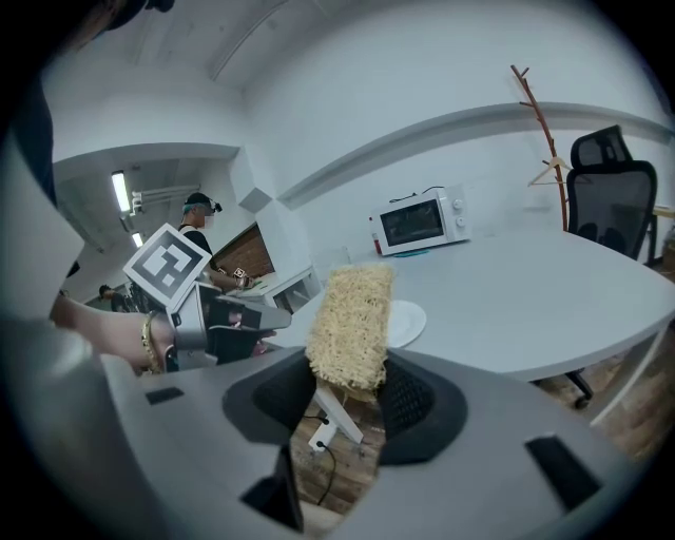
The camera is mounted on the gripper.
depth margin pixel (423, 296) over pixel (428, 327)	4 inches
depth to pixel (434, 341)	8 inches
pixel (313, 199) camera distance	56 inches
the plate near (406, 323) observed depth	11 inches
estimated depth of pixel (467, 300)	10 inches
